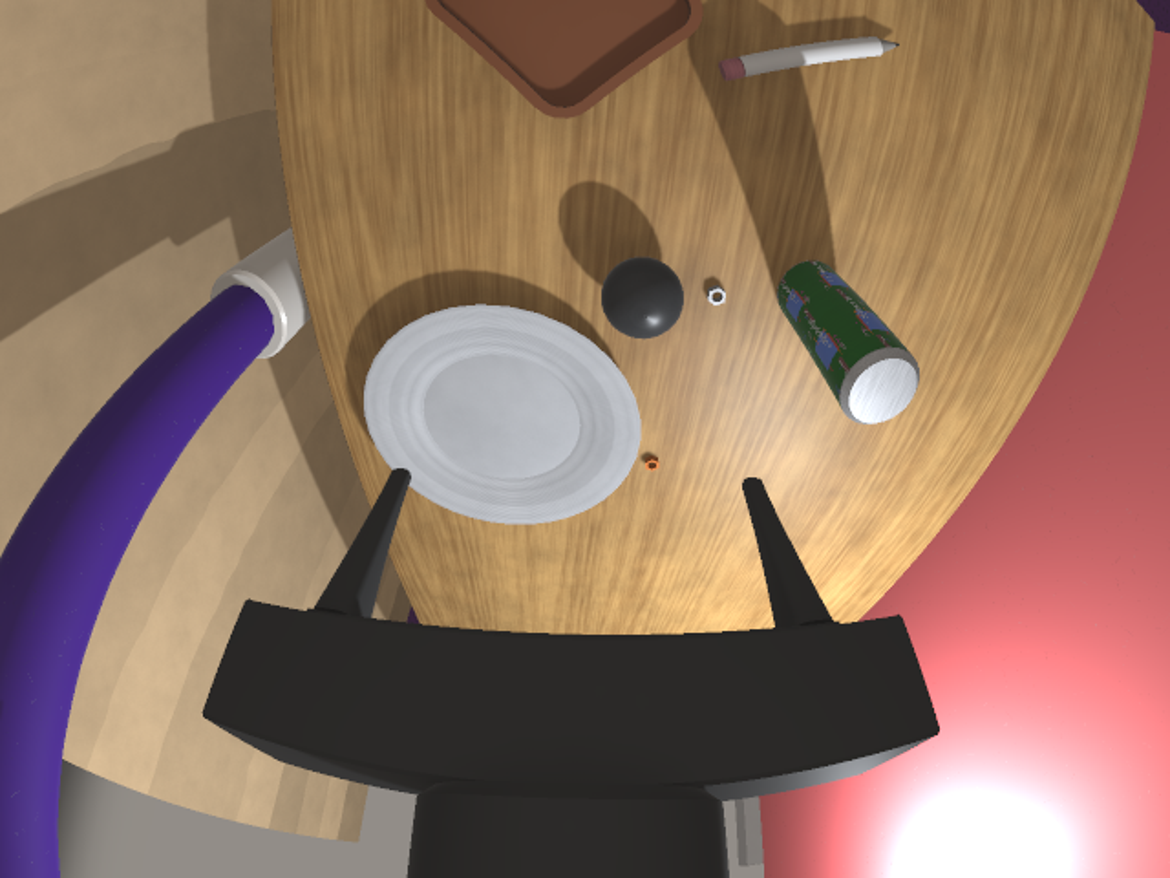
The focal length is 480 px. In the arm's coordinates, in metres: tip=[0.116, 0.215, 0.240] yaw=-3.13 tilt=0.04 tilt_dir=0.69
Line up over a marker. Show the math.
Marker: at (803, 55)
Spot straight below the gripper: (593, 246)
Gap right in the picture ≈ 0.125 m
Gap up in the picture ≈ 0.154 m
Picture right, in the arm's axes = (cos(yaw), sin(yaw)) = (cos(-3.13), sin(-3.13)) = (-1.000, -0.012)
Picture up, in the arm's axes = (-sin(yaw), cos(yaw)) = (0.012, -1.000)
Move = gap right * picture right + gap up * picture up = 0.125 * (-1.000, -0.012) + 0.154 * (0.012, -1.000) = (-0.123, -0.155) m
Target = tip + move = (0.116, 0.215) + (-0.123, -0.155) = (-0.007, 0.060) m
Distance to move = sqrt((-0.123)^2 + (-0.155)^2) = 0.198 m
Lined up already (within 0.02 m)? 0.198 >= 0.02, so no
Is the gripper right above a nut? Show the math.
Nut: at (715, 289)
Spot straight below the gripper: (593, 246)
Gap right in the picture ≈ 0.091 m
Gap up in the picture ≈ -0.024 m
Picture right, in the arm's axes = (cos(yaw), sin(yaw)) = (cos(-3.13), sin(-3.13)) = (-1.000, -0.012)
Picture up, in the arm's axes = (-sin(yaw), cos(yaw)) = (0.012, -1.000)
Move = gap right * picture right + gap up * picture up = 0.091 * (-1.000, -0.012) + (-0.024) * (0.012, -1.000) = (-0.091, 0.023) m
Target = tip + move = (0.116, 0.215) + (-0.091, 0.023) = (0.025, 0.238) m
Distance to move = sqrt((-0.091)^2 + 0.023^2) = 0.094 m
Lined up (within 0.02 m)? 0.094 >= 0.02, so no
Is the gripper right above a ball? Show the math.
Ball: at (642, 297)
Spot straight below the gripper: (593, 246)
Gap right in the picture ≈ 0.032 m
Gap up in the picture ≈ -0.013 m
Picture right, in the arm's axes = (cos(yaw), sin(yaw)) = (cos(-3.13), sin(-3.13)) = (-1.000, -0.012)
Picture up, in the arm's axes = (-sin(yaw), cos(yaw)) = (0.012, -1.000)
Move = gap right * picture right + gap up * picture up = 0.032 * (-1.000, -0.012) + (-0.013) * (0.012, -1.000) = (-0.032, 0.013) m
Target = tip + move = (0.116, 0.215) + (-0.032, 0.013) = (0.084, 0.228) m
Distance to move = sqrt((-0.032)^2 + 0.013^2) = 0.035 m
Lined up (within 0.02 m)? 0.035 >= 0.02, so no
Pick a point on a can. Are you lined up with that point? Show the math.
Can: at (849, 342)
Spot straight below the gripper: (593, 246)
Gap right in the picture ≈ 0.145 m
Gap up in the picture ≈ -0.001 m
Picture right, in the arm's axes = (cos(yaw), sin(yaw)) = (cos(-3.13), sin(-3.13)) = (-1.000, -0.012)
Picture up, in the arm's axes = (-sin(yaw), cos(yaw)) = (0.012, -1.000)
Move = gap right * picture right + gap up * picture up = 0.145 * (-1.000, -0.012) + (-0.001) * (0.012, -1.000) = (-0.145, -0.001) m
Target = tip + move = (0.116, 0.215) + (-0.145, -0.001) = (-0.029, 0.214) m
Distance to move = sqrt((-0.145)^2 + (-0.001)^2) = 0.145 m
Lined up (within 0.02 m)? 0.145 >= 0.02, so no
